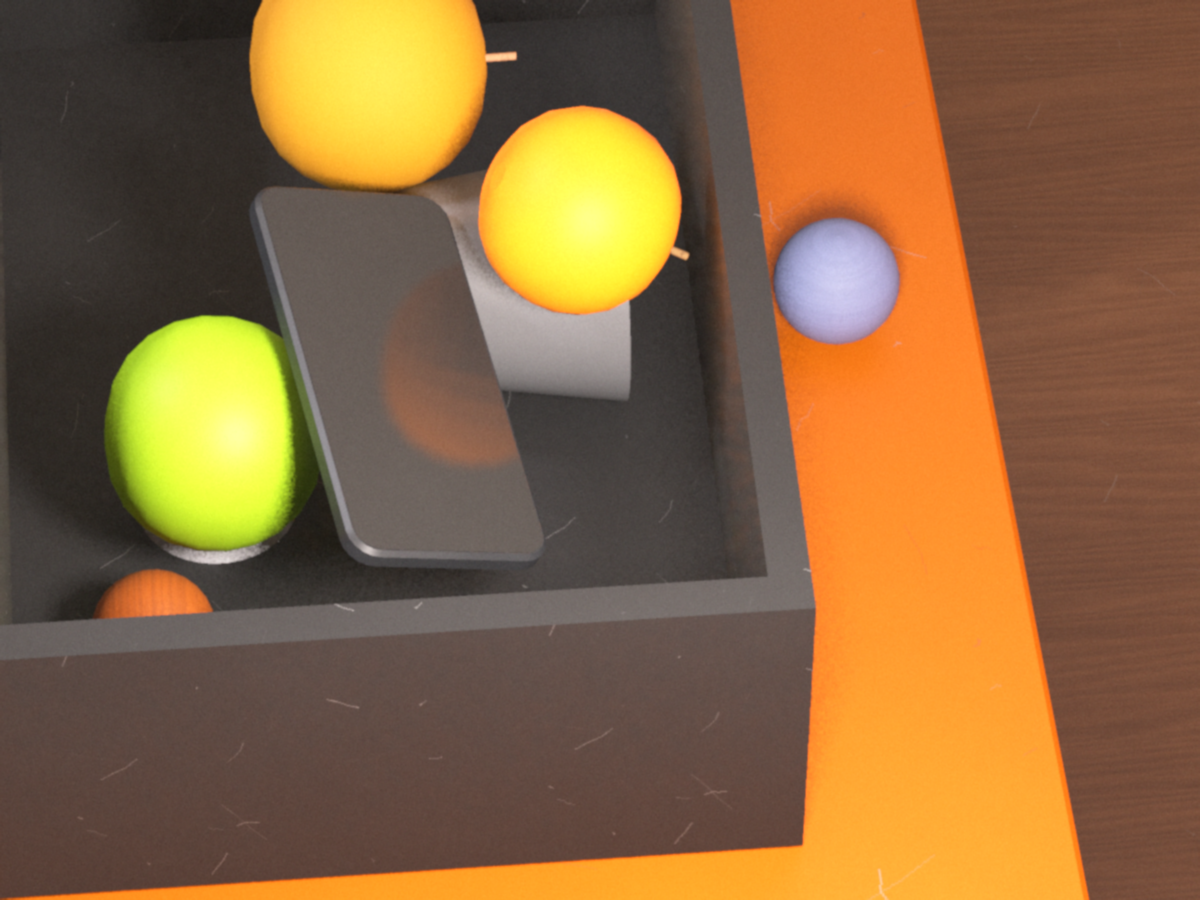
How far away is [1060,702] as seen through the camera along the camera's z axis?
280.4 cm

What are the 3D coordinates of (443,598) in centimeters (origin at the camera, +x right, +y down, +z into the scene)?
(-4.7, 4.5, 169.3)

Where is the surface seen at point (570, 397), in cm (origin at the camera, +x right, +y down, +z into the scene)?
(-1.0, -1.8, 189.9)

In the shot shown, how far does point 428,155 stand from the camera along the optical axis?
1844 mm

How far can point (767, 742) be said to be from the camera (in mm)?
1741

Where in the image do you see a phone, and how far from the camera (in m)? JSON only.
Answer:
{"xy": [396, 380], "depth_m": 1.786}

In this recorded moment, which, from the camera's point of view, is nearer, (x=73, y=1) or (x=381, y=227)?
(x=381, y=227)

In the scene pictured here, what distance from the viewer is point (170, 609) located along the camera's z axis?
179.1 centimetres

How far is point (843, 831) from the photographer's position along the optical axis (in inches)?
70.43

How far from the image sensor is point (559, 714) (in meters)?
1.721

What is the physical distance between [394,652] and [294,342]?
13.4 cm

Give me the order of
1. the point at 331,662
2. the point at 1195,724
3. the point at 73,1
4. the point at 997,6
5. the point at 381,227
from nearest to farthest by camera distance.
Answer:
the point at 331,662 < the point at 381,227 < the point at 73,1 < the point at 1195,724 < the point at 997,6

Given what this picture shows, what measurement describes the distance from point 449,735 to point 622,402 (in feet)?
0.686

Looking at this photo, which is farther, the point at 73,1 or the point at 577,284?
the point at 73,1

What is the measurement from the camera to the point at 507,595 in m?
1.694

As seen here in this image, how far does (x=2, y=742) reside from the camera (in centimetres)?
170.8

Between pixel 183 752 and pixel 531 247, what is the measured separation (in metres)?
0.197

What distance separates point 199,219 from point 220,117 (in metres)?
0.049
